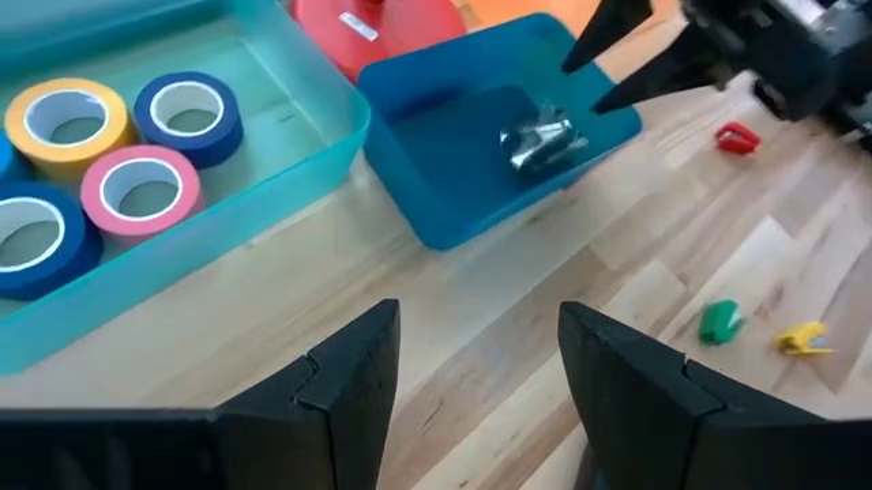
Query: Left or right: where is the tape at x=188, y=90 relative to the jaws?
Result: Left.
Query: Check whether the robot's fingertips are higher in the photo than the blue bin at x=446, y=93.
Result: No.
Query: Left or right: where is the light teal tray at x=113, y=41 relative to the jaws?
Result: Left.
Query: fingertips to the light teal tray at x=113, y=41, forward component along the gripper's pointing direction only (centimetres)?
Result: Approx. 24.1 centimetres.
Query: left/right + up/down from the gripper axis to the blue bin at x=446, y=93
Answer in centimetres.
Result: Left by 0.5 centimetres; up by 5.2 centimetres.
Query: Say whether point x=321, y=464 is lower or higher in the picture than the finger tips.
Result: Lower.
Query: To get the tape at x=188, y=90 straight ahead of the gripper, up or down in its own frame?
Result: Up.
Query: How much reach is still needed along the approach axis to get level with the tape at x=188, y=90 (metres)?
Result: Approx. 0.216 metres.
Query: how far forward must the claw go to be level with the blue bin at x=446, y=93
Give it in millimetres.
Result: Approx. 287 millimetres.
